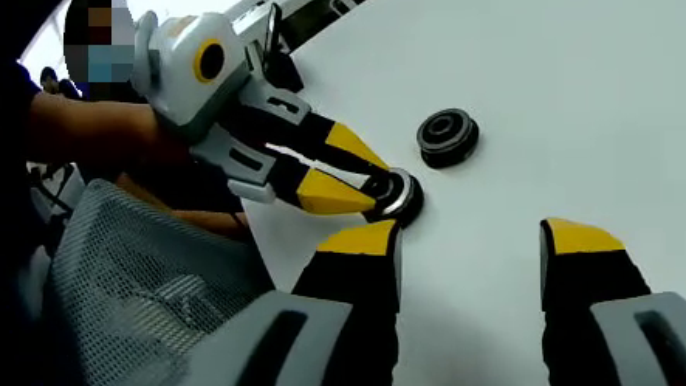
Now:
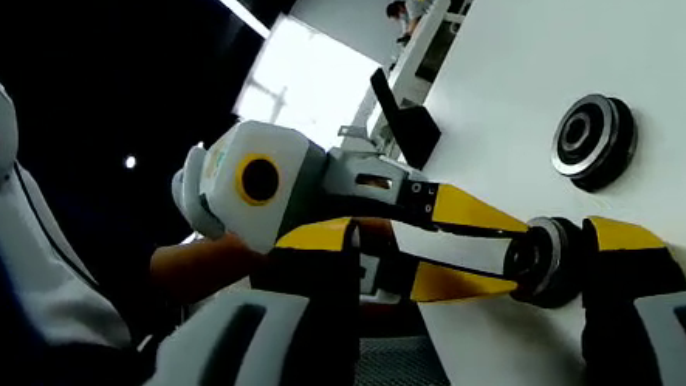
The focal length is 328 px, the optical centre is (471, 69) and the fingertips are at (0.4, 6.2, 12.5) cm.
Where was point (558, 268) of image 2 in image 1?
[403, 204]
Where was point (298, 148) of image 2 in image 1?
[240, 52]
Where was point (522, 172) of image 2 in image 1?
[381, 133]
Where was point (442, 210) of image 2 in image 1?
[333, 138]
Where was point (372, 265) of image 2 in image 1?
[269, 163]
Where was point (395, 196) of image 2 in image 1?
[299, 120]
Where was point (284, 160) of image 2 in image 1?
[230, 56]
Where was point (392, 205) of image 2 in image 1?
[295, 125]
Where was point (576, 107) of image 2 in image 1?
[447, 112]
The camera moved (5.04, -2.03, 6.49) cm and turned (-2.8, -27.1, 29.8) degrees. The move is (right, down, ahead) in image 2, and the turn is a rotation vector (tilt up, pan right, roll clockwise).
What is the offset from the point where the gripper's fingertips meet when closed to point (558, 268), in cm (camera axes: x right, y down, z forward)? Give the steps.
Same point in image 1: (403, 204)
Lens distortion: too large to triangulate
Depth ≈ 10.9 cm
Right of the camera ≈ 3.5 cm
Down from the camera ≈ 7.8 cm
Offset = (right, down, depth) - fingertips = (3.5, 7.8, 10.9) - (0.4, 6.2, 12.5) = (3.1, 1.6, -1.6) cm
Would the fingertips close on that exact spot? maybe
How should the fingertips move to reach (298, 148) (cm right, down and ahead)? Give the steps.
Same point in image 1: (240, 52)
Lens distortion: too large to triangulate
Depth ≈ 14.5 cm
Right of the camera ≈ -8.7 cm
Down from the camera ≈ 3.9 cm
Offset = (right, down, depth) - fingertips = (-8.7, 3.9, 14.5) - (0.4, 6.2, 12.5) = (-9.1, -2.3, 2.0) cm
Would the fingertips close on that exact spot? no
